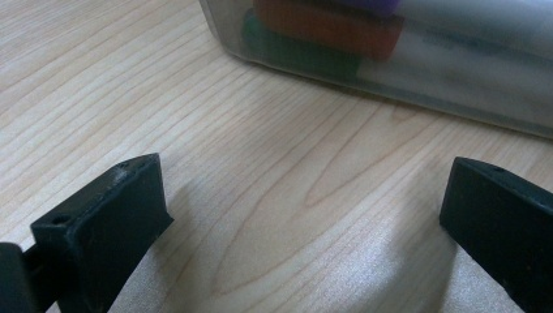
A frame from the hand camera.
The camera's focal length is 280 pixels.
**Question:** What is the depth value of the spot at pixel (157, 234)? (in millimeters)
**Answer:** 86 millimeters

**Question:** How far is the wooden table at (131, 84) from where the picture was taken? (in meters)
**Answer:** 0.120 meters

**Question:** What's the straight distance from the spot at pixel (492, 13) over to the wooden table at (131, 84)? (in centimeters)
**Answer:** 12.9 centimeters

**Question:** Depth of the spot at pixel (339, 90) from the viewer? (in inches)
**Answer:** 4.8 inches

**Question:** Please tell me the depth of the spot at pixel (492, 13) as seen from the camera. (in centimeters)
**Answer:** 7.7 centimeters

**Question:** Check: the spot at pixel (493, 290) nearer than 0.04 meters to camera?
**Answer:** no

